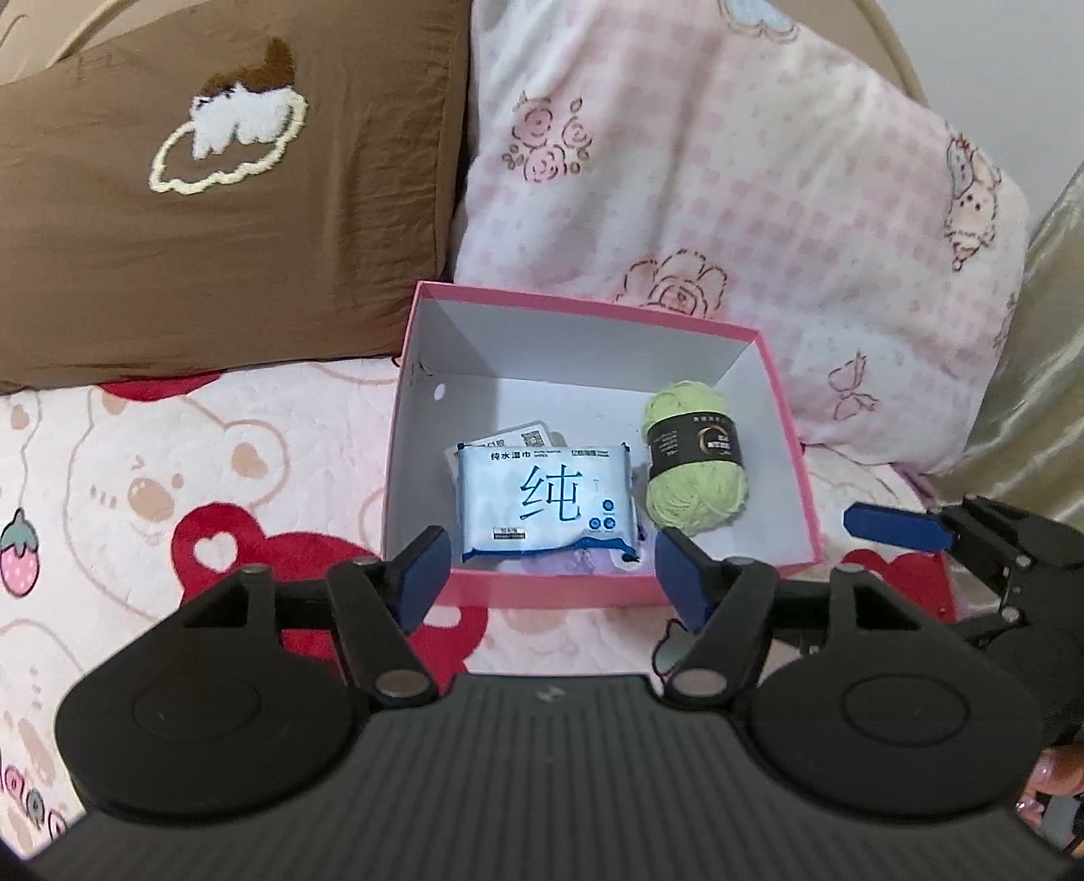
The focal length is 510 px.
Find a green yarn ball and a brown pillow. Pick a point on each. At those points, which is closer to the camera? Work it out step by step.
Green yarn ball: pixel (695, 475), depth ≈ 36.3 cm
Brown pillow: pixel (204, 190), depth ≈ 30.0 cm
Compare the depths: 30.0 < 36.3
Answer: brown pillow
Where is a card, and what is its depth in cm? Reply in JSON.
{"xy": [522, 434], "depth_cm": 38.7}
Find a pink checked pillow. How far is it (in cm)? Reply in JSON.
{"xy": [712, 177], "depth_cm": 35.7}
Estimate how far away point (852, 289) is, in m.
0.401
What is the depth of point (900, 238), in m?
0.365
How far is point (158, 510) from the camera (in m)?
0.306
